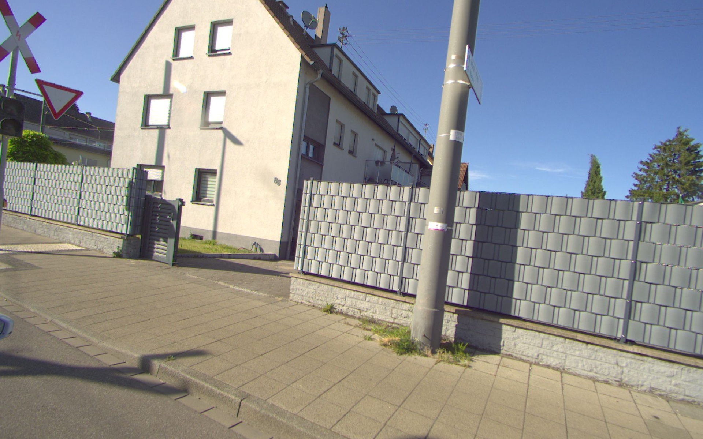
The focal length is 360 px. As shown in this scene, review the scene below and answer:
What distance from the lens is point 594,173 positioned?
1739cm

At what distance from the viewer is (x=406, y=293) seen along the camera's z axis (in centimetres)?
493

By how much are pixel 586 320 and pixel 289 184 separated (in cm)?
1029

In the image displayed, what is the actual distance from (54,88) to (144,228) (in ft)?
11.3

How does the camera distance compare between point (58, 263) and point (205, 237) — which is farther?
point (205, 237)

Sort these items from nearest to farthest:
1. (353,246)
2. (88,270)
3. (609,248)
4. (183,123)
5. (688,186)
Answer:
1. (609,248)
2. (353,246)
3. (88,270)
4. (183,123)
5. (688,186)

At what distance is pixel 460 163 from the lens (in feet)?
13.6

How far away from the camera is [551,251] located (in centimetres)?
415

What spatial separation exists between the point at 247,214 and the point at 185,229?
310 centimetres

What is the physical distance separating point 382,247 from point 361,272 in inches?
18.5

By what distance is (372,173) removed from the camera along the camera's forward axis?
18.6 m

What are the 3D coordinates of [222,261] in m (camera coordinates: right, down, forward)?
(-3.47, 0.83, 9.63)

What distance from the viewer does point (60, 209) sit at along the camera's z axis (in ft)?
30.9

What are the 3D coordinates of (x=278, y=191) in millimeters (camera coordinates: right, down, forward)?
(-2619, -1291, 12729)

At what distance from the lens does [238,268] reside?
28.4 ft

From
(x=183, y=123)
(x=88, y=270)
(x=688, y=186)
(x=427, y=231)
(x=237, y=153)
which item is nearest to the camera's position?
(x=427, y=231)

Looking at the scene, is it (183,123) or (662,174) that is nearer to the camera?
(183,123)

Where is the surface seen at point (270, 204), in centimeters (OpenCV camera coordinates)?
(-295, -85, 1286)

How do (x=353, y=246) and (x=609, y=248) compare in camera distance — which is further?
(x=353, y=246)

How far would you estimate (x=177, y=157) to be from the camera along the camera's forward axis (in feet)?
48.6

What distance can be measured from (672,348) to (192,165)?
48.9 ft

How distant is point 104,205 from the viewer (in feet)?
27.8

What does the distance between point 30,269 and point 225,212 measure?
7471 millimetres
